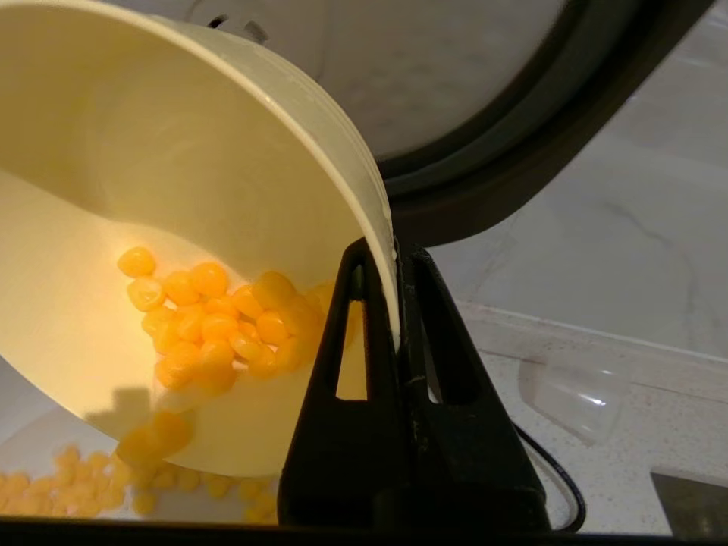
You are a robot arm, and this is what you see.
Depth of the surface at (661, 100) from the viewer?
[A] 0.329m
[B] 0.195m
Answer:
[A]
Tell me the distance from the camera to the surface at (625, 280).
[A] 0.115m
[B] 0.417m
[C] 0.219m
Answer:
[B]
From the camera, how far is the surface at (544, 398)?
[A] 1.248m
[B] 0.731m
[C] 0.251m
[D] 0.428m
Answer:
[D]
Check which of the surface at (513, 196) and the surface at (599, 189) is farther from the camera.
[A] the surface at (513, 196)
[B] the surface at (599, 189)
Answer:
[B]
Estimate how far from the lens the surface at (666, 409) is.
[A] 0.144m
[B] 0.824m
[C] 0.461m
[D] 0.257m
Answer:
[C]
